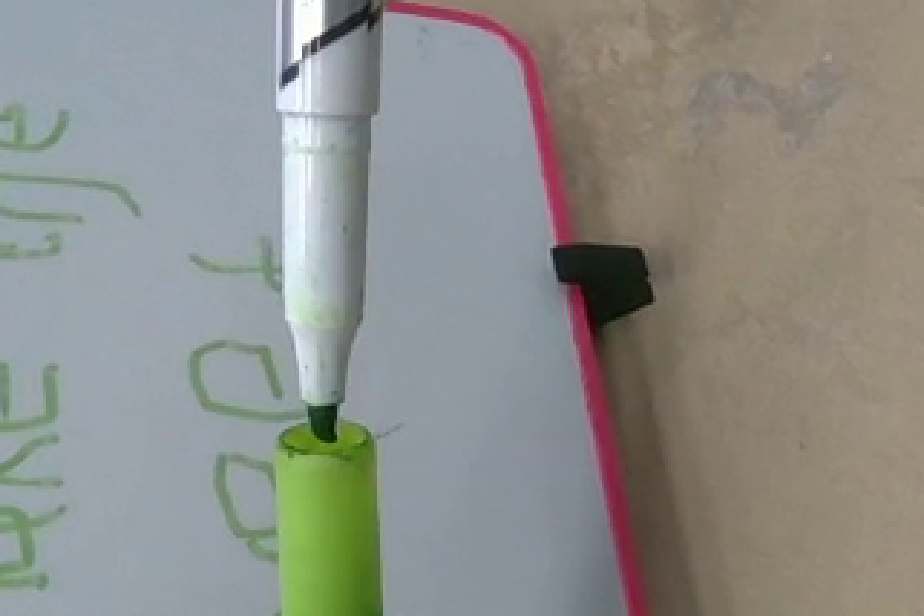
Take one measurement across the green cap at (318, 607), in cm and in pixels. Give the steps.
Physical size ≈ 1.1 cm
Endpoints: (283, 609), (380, 606)
Size in pixels = sqrt((380 - 283)^2 + (609 - 606)^2) = 97 px
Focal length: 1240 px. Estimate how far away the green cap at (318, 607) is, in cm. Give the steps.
Depth = focal length * physical size / size in pixels = 1240 * 1.1 / 97 = 14.1 cm
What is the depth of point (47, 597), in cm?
29.8
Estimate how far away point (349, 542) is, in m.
0.13
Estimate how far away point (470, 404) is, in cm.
36.3
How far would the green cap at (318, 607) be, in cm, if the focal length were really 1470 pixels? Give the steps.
Depth = focal length * physical size / size in pixels = 1470 * 1.1 / 97 = 16.7 cm
